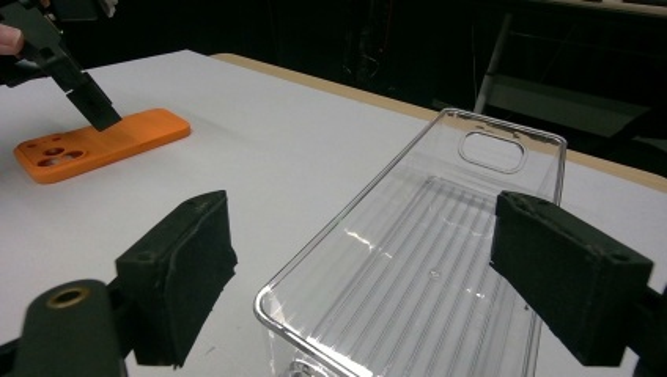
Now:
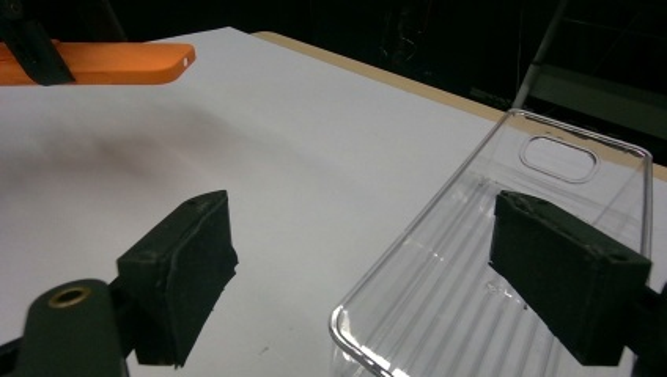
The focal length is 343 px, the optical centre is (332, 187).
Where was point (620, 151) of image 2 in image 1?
[542, 140]
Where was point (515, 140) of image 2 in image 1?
[452, 137]
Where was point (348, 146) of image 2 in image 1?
[301, 155]
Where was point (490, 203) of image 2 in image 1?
[434, 198]
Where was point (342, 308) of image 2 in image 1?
[269, 292]
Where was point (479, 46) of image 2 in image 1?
[436, 60]
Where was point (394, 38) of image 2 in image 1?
[356, 56]
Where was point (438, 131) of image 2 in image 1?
[388, 136]
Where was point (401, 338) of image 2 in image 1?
[347, 327]
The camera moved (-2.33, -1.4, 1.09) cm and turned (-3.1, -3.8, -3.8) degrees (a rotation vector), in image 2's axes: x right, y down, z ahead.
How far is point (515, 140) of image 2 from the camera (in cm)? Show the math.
Same point in image 1: (452, 137)
Lens distortion: small
With the camera's turn undone = (452, 137) rotated by (3.1, 3.8, 3.8) degrees = (483, 125)
Parallax in x = 483 - 515 = -32 px
Pixels from centre = 483 - 332 = 151 px
Depth = (focal length * move right - pixels from centre * move ahead) / parallax = (343 * (-2.33) - 151 * 1.09) / (-32) = (-799.19 - 164.59) / (-32) = -963.78 / (-32) = 30.1 cm
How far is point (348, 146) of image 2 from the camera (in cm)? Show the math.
Same point in image 1: (301, 155)
Lens distortion: small
With the camera's turn undone = (301, 155) rotated by (3.1, 3.8, 3.8) degrees = (326, 135)
Parallax in x = 326 - 348 = -22 px
Pixels from centre = 326 - 332 = -6 px
Depth = (focal length * move right - pixels from centre * move ahead) / parallax = (343 * (-2.33) - (-6) * 1.09) / (-22) = (-799.19 - (-6.54)) / (-22) = -792.65 / (-22) = 36.0 cm
